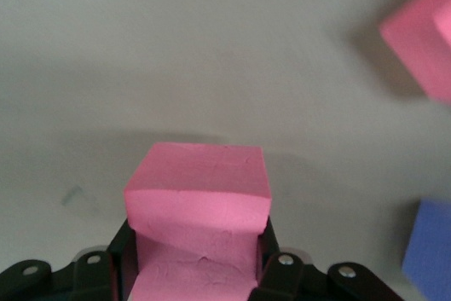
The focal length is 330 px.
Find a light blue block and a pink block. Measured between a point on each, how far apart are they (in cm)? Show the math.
Light blue block: at (447, 261), depth ≈ 20.8 cm
Pink block: at (198, 199), depth ≈ 13.0 cm
Gap in the image plane ≈ 16.4 cm
Depth gap = 20.8 − 13.0 = 7.8 cm
Distance = √(gap in the image plane² + depth gap²) = √(16.4² + 7.8²) = 18.2 cm
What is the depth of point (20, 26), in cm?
21.8
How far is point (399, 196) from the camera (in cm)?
23.9
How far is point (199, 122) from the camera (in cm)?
23.0
